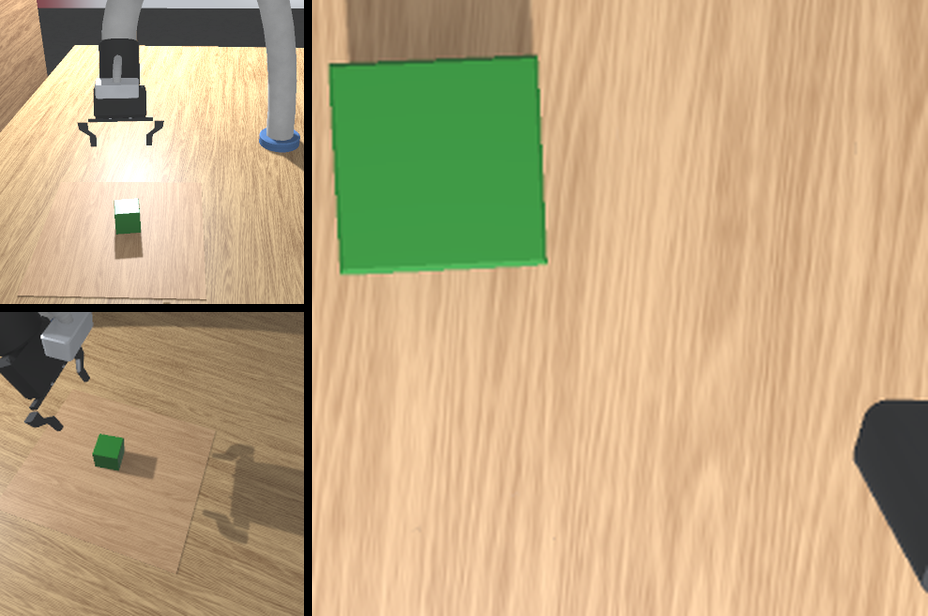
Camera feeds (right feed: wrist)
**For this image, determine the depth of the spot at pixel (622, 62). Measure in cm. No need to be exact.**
Looks like 25 centimeters.

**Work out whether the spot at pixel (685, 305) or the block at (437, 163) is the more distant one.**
Probably the spot at pixel (685, 305).

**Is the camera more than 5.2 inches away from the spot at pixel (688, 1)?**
Yes.

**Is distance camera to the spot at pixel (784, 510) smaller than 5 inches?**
No.

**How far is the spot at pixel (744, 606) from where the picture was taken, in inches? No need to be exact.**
10 inches, roughly.

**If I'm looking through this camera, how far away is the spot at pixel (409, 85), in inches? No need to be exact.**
Estimated at 8 inches.

